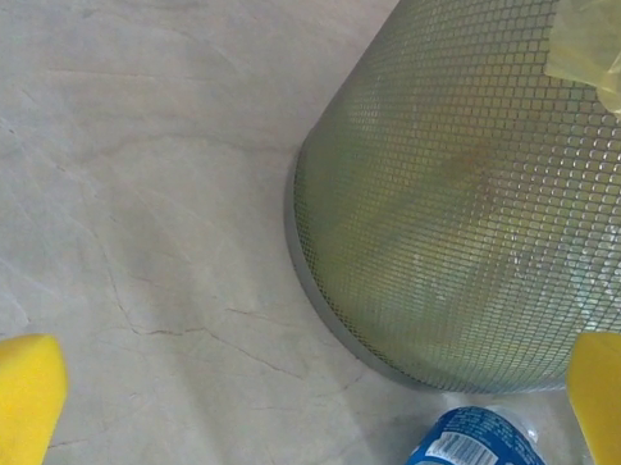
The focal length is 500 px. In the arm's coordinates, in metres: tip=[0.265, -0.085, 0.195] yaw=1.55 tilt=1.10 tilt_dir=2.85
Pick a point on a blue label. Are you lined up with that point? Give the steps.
Blue label: pixel (474, 441)
Where the gripper would land if lowered straight down: (135, 443)
Gap right in the image ≈ 0.151 m
Gap up in the image ≈ 0.001 m
Image right, in the arm's axes = (cos(yaw), sin(yaw)) = (cos(1.55), sin(1.55)) = (0.021, 1.000)
Image up, in the arm's axes = (-sin(yaw), cos(yaw)) = (-1.000, 0.021)
Move = gap right × image right + gap up × image up = 0.151 × (0.021, 1.000) + 0.001 × (-1.000, 0.021) = (0.002, 0.151) m
New position = tip + move = (0.265, -0.085) + (0.002, 0.151) = (0.267, 0.066) m
Distance to move = √(0.002² + 0.151²) = 0.151 m
Lined up (within 0.02 m)? 0.151 ≥ 0.02, so no
